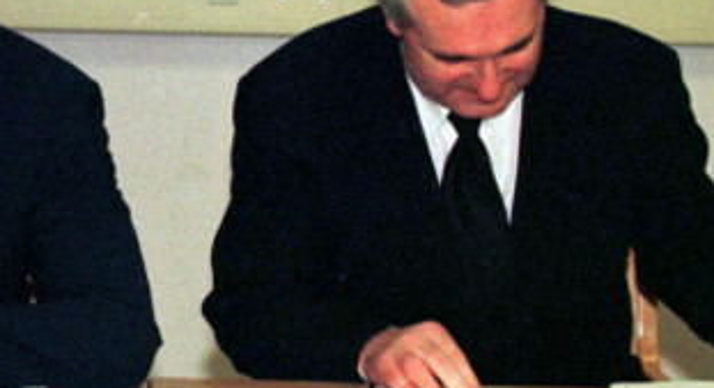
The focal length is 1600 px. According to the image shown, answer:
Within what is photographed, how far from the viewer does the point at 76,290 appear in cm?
242

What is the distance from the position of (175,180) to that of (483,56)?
153 cm

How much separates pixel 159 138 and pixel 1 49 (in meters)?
1.20

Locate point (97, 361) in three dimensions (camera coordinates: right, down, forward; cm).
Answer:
(-36, 24, 223)

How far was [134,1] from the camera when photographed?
3.56 m

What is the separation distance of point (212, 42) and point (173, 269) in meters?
0.56

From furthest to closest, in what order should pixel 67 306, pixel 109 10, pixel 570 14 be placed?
pixel 109 10
pixel 570 14
pixel 67 306

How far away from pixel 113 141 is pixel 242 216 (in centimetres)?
118

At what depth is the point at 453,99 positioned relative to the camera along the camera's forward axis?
8.16 feet

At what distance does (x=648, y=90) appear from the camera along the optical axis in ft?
8.91

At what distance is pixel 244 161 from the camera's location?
266 cm

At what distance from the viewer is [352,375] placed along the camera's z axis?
2.39 meters

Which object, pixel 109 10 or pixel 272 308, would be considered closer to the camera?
pixel 272 308

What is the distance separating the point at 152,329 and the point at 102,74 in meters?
1.42

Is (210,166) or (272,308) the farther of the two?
(210,166)

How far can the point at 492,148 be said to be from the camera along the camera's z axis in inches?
105

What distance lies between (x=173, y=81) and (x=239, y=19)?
0.23 meters

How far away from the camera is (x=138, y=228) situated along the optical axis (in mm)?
3786

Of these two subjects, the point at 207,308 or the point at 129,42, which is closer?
the point at 207,308

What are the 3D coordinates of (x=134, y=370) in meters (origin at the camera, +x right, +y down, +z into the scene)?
(-0.32, 0.25, 2.26)

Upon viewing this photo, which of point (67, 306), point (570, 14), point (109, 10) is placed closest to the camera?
point (67, 306)

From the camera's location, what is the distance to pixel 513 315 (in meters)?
2.65

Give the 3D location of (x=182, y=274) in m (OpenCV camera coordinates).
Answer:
(-0.42, 0.19, 3.82)
